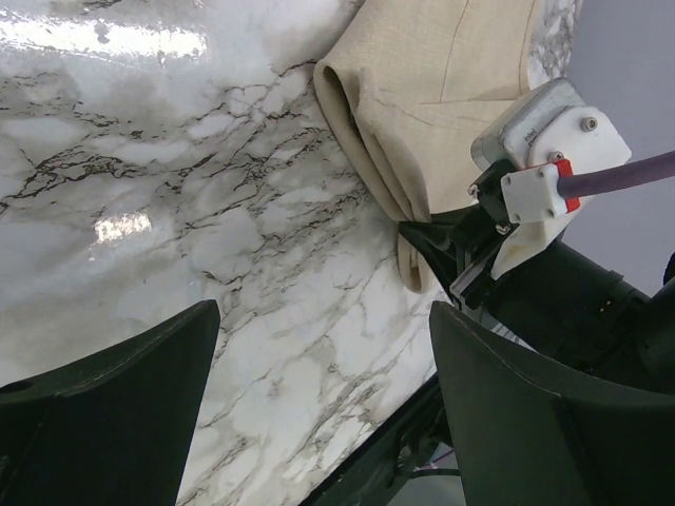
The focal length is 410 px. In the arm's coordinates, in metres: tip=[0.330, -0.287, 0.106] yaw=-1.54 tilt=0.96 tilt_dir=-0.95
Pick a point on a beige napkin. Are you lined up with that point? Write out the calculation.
Beige napkin: at (418, 76)
Where the gripper would land if lowered vertically: (189, 251)
Error right in the image ≈ 0.192 m
Error up in the image ≈ 0.080 m
Image right, in the arm's axes = (cos(yaw), sin(yaw)) = (cos(-1.54), sin(-1.54)) = (0.031, -1.000)
Image up, in the arm's axes = (-sin(yaw), cos(yaw)) = (1.000, 0.031)
Move = error right * image right + error up * image up = 0.192 * (0.031, -1.000) + 0.080 * (1.000, 0.031) = (0.086, -0.190) m
Goal = tip + move = (0.330, -0.287) + (0.086, -0.190) = (0.416, -0.477) m
Length of the move = sqrt(0.086^2 + (-0.190)^2) = 0.209 m
Lined up (within 0.02 m)? 0.209 >= 0.02, so no
